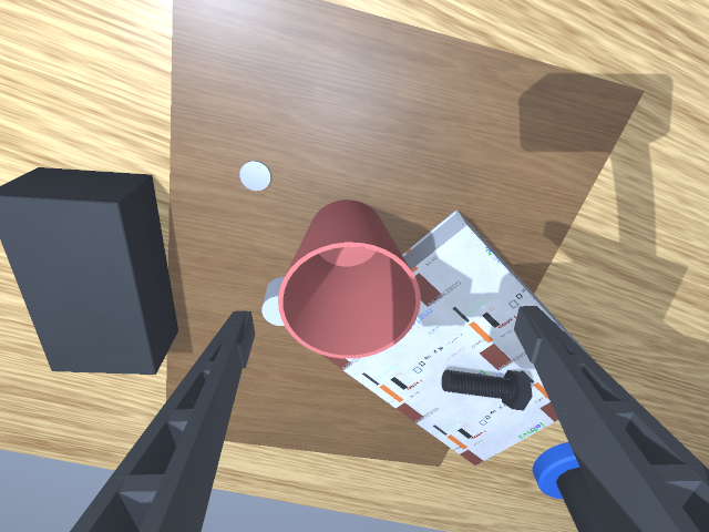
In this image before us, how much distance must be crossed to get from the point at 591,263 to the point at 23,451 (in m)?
0.637

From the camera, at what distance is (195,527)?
8.8 cm

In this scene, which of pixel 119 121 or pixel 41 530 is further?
pixel 41 530

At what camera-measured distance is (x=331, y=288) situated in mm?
335

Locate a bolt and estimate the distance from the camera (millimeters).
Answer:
[491, 386], 375 millimeters

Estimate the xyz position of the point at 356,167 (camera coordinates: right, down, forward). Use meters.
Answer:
(0.001, -0.076, 0.322)

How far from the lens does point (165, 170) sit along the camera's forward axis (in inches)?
12.53

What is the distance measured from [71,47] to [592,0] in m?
0.342

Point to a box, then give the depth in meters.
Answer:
(91, 267), 0.292 meters

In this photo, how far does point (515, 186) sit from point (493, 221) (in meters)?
0.032

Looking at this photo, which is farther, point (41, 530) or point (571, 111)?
point (41, 530)

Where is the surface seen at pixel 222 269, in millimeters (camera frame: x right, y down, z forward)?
(-116, 3, 364)

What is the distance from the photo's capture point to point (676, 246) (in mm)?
368

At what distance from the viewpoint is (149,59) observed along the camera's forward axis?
0.280 meters

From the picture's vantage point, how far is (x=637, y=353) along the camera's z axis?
0.432m

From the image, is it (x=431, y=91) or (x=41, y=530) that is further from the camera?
(x=41, y=530)

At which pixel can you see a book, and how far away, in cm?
(460,341), 37.4 cm

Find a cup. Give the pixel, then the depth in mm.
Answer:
[348,285], 342 mm

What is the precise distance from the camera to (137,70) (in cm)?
28.3

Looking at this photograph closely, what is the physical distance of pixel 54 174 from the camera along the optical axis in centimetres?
30.2

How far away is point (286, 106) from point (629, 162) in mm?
269

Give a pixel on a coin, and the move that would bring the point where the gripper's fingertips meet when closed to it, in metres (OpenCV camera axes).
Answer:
(255, 175), offset (-0.086, -0.087, 0.184)
